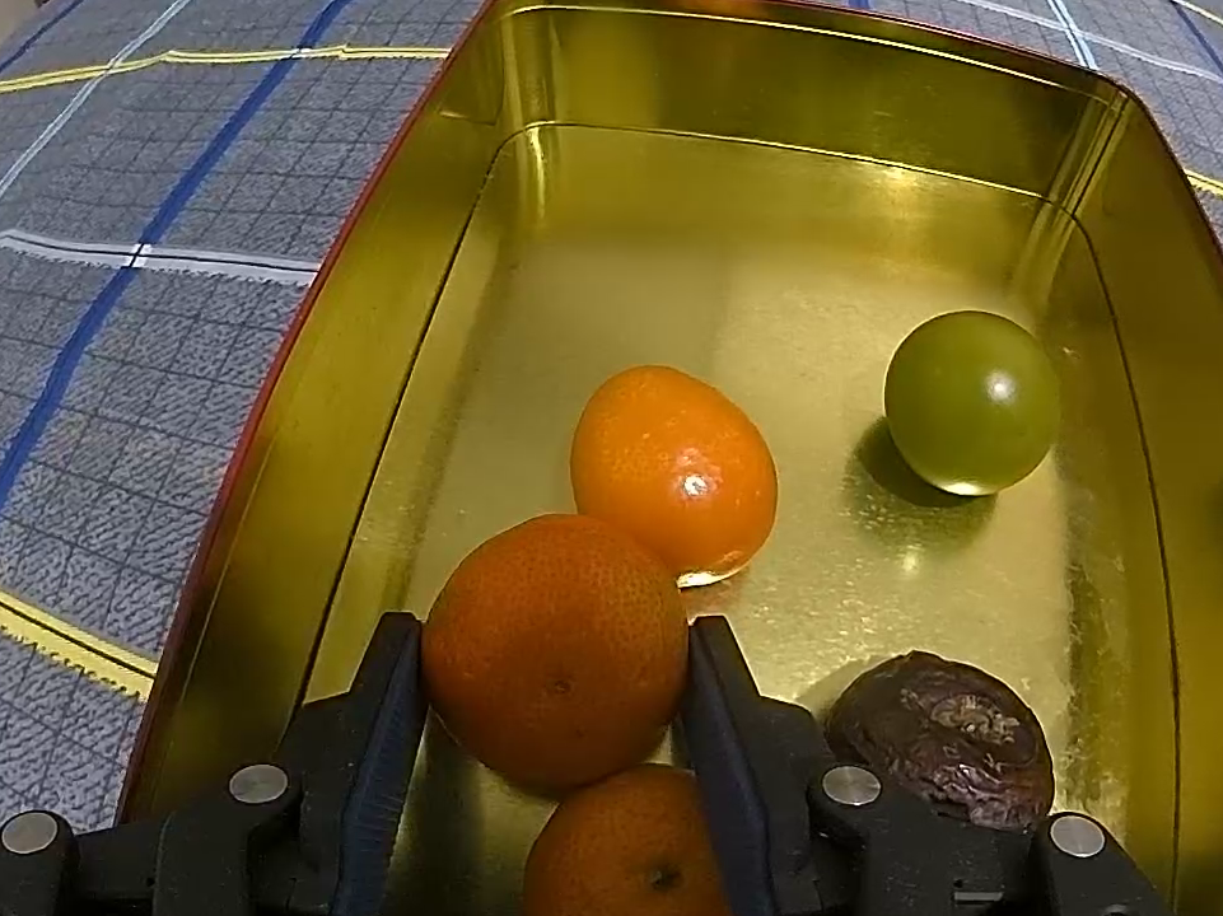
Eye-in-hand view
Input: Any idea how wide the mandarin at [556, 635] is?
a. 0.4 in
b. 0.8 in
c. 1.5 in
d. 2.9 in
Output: c. 1.5 in
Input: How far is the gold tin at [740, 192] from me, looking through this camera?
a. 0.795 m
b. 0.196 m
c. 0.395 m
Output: b. 0.196 m
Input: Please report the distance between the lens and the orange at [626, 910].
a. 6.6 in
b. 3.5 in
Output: b. 3.5 in
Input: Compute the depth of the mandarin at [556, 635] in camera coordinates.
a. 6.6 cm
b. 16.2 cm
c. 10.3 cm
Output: c. 10.3 cm
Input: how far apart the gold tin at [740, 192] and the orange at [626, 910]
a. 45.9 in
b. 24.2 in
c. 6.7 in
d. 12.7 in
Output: c. 6.7 in
